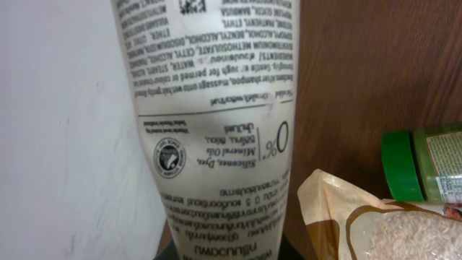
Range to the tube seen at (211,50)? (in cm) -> It's roughly 4.3 cm from the lens.
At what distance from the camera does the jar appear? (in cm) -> 18.8 cm, roughly.
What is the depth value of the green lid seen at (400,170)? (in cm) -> Maybe 19.7 cm.
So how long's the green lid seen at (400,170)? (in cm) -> Roughly 6.1 cm at its longest.
